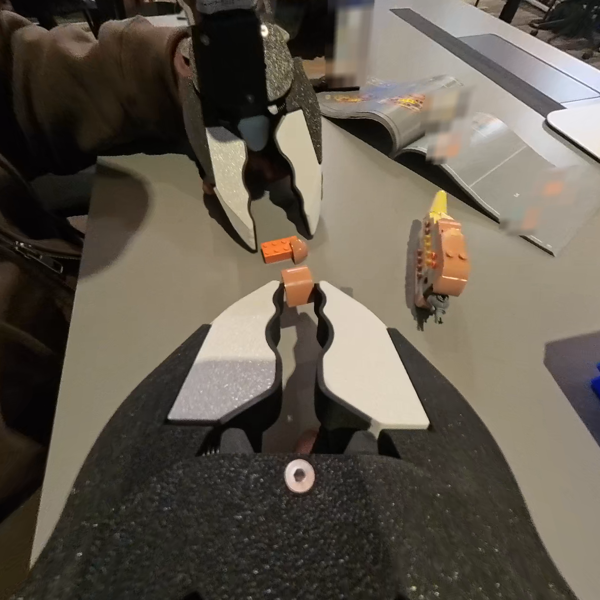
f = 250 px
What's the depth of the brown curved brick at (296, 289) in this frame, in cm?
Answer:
14.1 cm.
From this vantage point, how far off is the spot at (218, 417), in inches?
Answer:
2.5 in.
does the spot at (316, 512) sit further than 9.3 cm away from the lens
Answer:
No.
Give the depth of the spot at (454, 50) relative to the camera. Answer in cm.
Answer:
44.7 cm.
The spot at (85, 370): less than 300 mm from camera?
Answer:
Yes.
